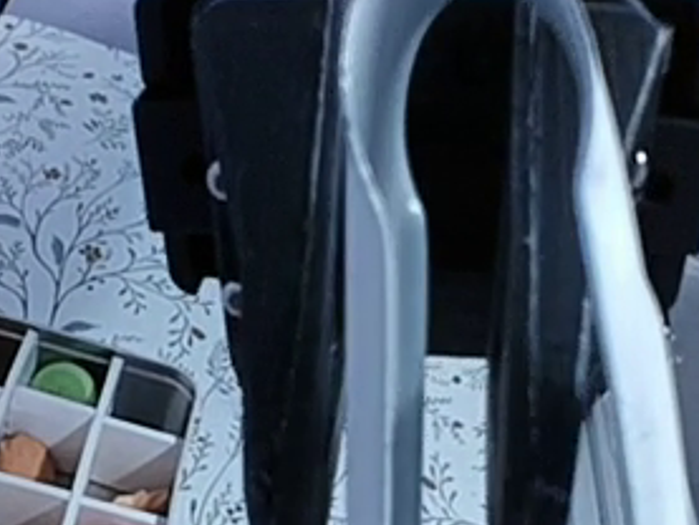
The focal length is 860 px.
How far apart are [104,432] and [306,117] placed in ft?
1.019

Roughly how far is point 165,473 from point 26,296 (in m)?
0.173

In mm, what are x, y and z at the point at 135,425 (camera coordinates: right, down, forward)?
(-111, 82, 427)

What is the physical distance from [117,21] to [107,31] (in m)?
0.015

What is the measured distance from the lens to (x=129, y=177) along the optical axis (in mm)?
634

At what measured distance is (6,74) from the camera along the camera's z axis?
0.684 m

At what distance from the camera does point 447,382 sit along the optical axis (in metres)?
0.585

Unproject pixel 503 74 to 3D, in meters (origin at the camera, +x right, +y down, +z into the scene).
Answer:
(0.024, -0.030, 0.133)

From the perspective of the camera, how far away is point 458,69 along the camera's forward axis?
133 mm

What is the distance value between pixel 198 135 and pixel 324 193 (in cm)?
6.0

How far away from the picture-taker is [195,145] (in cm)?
15.6

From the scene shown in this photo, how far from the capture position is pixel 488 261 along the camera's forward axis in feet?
0.490

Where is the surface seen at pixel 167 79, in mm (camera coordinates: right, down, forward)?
(-32, -33, 148)

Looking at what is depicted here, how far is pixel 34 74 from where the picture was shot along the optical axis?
2.308 feet

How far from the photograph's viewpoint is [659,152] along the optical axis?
0.152 m

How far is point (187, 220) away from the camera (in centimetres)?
16.2
